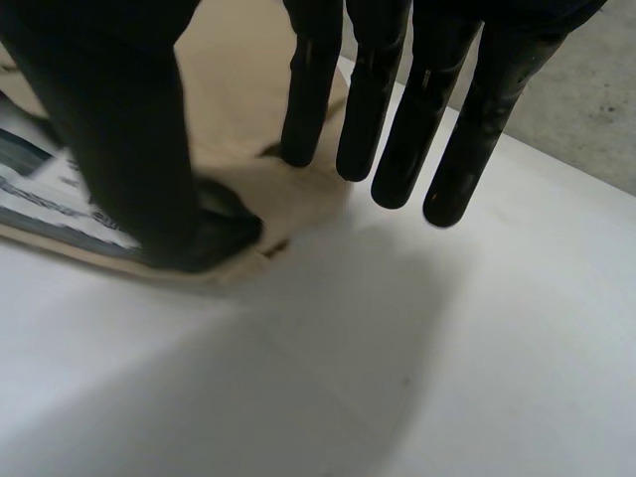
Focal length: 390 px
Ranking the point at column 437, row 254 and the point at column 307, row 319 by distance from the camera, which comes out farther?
the point at column 437, row 254
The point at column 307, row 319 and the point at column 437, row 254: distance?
roughly 5.7 inches
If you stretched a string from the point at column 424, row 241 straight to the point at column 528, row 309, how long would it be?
roughly 4.1 inches
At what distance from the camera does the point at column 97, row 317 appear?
roughly 9.9 inches
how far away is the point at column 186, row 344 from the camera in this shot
roughly 9.9 inches
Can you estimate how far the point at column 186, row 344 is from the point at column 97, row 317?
roughly 2.4 inches
